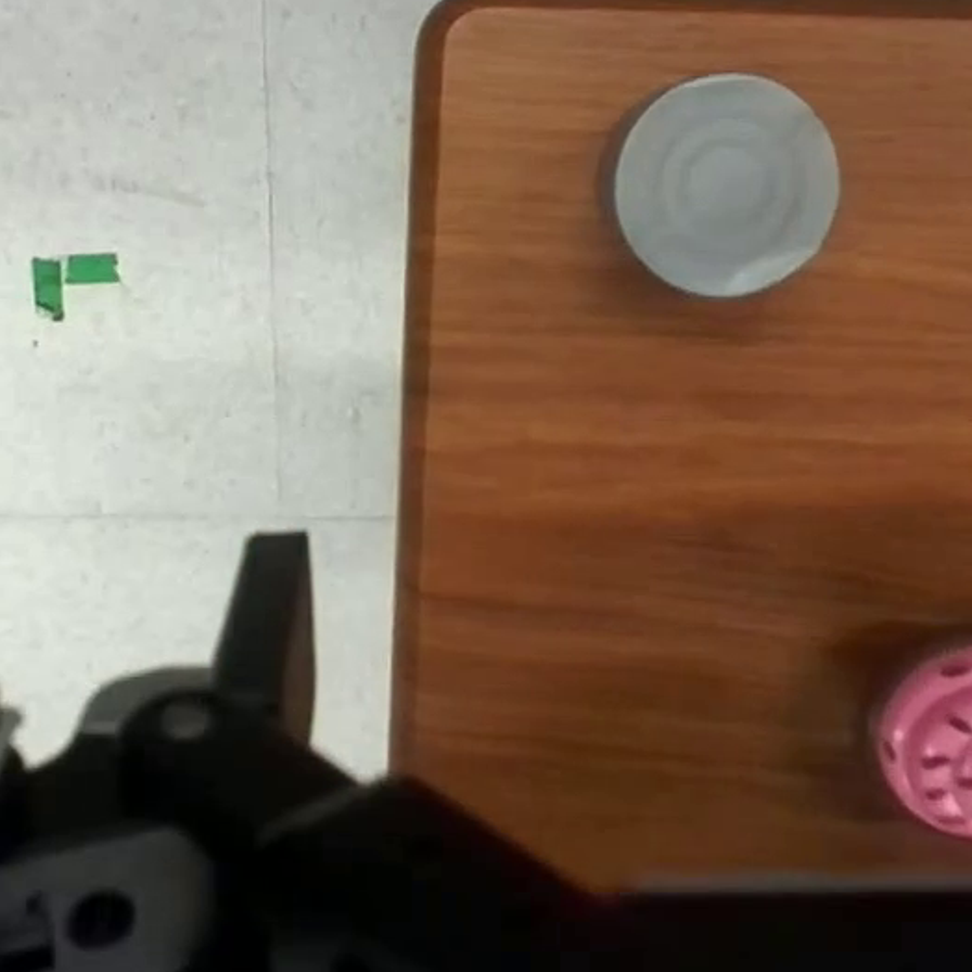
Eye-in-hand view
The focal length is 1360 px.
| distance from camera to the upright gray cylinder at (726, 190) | 26.8 centimetres |
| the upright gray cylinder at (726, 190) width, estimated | 4.4 centimetres |
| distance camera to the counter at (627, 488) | 34.1 centimetres |
